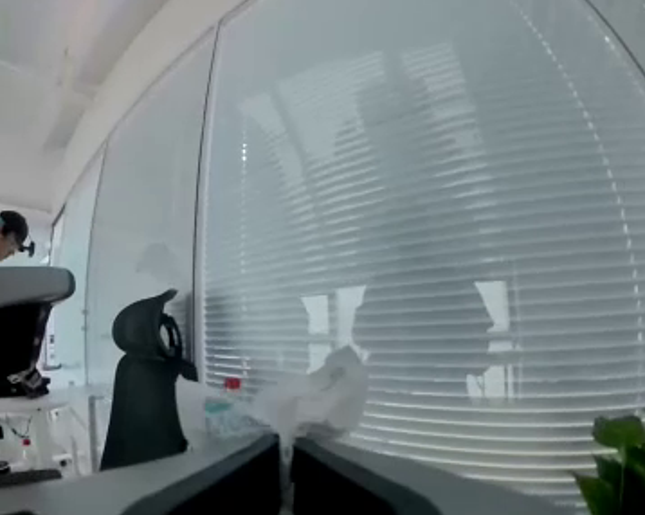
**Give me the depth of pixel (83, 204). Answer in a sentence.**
The image puts pixel (83, 204) at a depth of 151.5 centimetres.

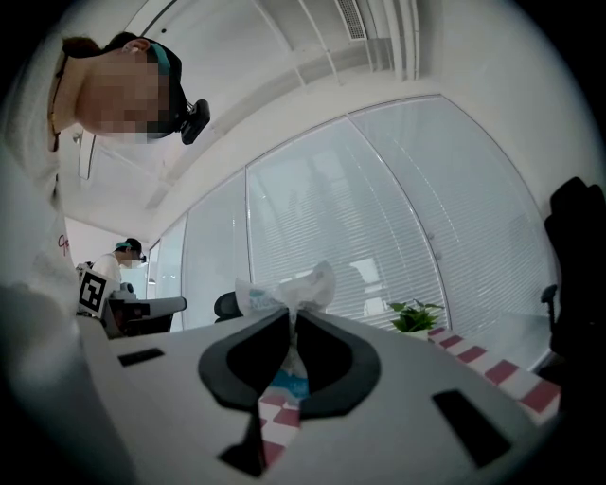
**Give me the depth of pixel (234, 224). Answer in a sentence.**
The image puts pixel (234, 224) at a depth of 115.3 centimetres.

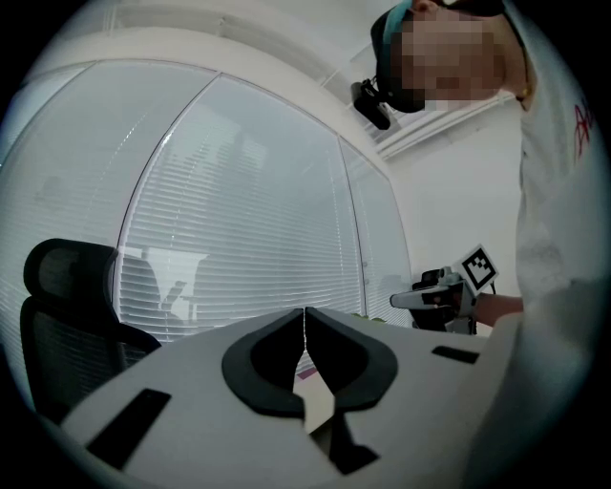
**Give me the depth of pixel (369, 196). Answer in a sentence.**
The image puts pixel (369, 196) at a depth of 118.3 centimetres.

